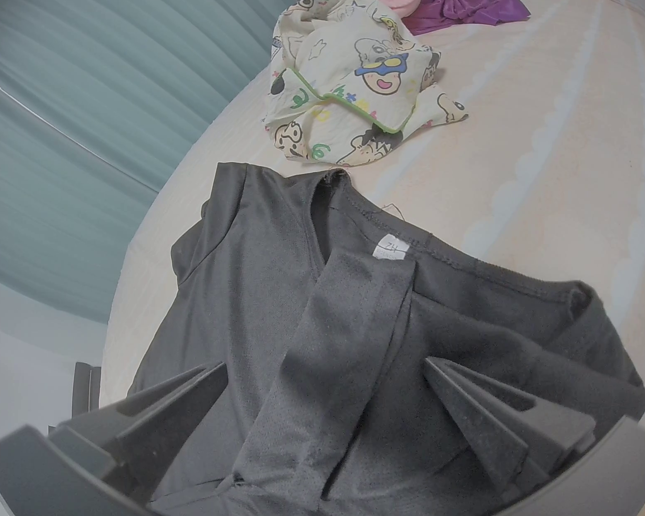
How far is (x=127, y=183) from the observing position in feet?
3.592

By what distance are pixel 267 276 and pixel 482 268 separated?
0.147m

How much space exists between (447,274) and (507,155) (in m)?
0.091

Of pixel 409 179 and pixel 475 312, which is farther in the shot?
pixel 409 179

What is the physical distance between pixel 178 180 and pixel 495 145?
0.910 m

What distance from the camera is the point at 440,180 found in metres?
0.124

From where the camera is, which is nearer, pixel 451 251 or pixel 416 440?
pixel 416 440

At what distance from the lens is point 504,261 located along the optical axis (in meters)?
0.088

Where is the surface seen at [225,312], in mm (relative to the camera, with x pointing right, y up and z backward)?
(-87, -50, -180)

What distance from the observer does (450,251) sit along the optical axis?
102 millimetres

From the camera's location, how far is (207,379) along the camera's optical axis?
0.072 metres

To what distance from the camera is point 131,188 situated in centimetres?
113.2

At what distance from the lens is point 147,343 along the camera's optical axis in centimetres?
29.2

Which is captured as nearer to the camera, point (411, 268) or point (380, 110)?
point (411, 268)

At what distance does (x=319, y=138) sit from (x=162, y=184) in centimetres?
159.4

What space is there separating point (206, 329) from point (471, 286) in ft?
0.725

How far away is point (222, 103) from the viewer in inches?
44.30

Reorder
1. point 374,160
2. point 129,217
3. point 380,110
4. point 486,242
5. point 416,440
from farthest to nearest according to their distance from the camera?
point 129,217, point 374,160, point 380,110, point 486,242, point 416,440

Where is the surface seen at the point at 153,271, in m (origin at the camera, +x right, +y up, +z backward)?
(-0.380, -0.030, -0.406)

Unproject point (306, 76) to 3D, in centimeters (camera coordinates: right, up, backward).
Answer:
(-1.4, 16.8, -16.2)

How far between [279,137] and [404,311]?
18.0cm

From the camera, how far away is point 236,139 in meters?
0.420

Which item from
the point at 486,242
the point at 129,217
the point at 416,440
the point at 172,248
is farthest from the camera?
the point at 129,217
